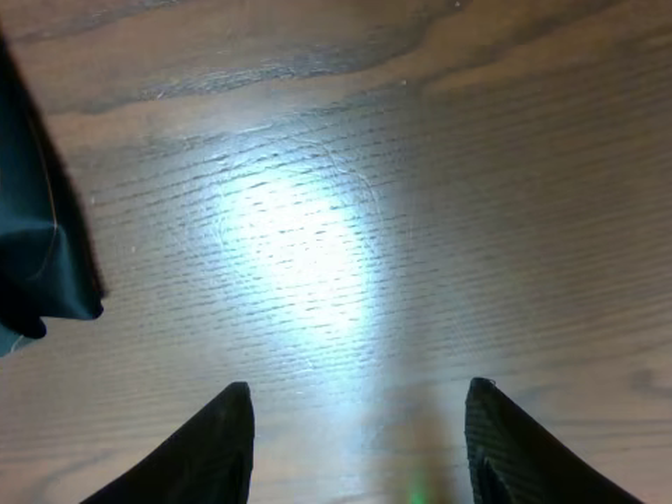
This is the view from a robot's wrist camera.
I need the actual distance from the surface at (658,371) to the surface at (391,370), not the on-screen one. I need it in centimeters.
15.4 cm
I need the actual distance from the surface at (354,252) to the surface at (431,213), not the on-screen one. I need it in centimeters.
3.8 cm
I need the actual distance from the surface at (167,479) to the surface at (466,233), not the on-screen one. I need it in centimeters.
16.2 cm
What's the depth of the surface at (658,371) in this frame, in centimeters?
24.9 cm
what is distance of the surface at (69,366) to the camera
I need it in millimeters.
247 mm
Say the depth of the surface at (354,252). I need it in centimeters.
20.3 cm
